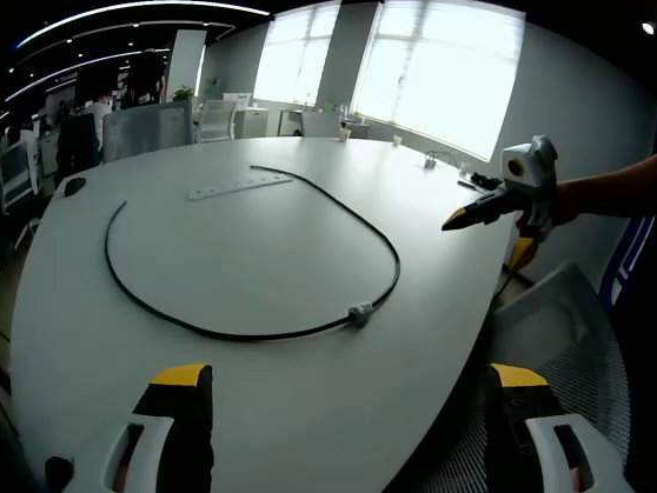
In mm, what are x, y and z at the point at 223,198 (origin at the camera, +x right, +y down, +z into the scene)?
(-238, -110, 519)

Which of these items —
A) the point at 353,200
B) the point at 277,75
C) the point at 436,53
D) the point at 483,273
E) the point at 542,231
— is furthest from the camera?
the point at 277,75

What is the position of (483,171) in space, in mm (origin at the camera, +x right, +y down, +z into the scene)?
(1525, -778, 2059)

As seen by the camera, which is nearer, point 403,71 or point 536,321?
point 536,321

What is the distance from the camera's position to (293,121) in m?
3.325

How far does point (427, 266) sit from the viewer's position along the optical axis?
0.433 m

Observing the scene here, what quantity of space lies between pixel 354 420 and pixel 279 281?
0.204 metres

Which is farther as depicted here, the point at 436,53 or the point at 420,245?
the point at 436,53

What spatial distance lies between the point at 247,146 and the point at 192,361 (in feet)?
3.195

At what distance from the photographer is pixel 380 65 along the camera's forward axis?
2506 millimetres

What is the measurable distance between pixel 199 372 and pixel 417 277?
0.372 meters

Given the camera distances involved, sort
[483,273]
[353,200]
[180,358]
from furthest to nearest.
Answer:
1. [353,200]
2. [483,273]
3. [180,358]

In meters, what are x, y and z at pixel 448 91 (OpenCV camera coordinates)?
(1.230, -1.690, 2.058)

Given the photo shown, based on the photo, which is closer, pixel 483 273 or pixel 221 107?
pixel 483 273

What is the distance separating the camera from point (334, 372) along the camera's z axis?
0.232 meters

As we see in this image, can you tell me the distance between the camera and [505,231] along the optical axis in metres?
0.733

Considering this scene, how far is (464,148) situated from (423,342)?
2549 millimetres

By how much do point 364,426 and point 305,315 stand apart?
0.148m

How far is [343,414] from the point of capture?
0.193 meters

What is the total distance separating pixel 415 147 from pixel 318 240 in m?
2.595

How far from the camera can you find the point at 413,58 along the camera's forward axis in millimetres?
2168

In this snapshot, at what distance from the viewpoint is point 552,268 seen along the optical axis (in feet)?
5.338

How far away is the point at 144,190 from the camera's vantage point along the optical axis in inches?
19.81
